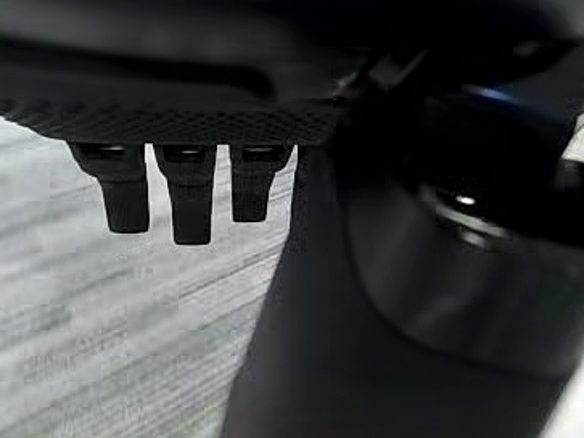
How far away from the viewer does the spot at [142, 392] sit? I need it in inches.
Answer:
20.3
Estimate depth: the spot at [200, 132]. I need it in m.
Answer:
0.082
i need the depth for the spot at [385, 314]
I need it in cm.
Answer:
7.4
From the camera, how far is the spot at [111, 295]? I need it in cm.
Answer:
54.9
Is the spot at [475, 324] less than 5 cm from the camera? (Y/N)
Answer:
N
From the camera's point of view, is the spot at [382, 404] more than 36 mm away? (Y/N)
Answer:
Y
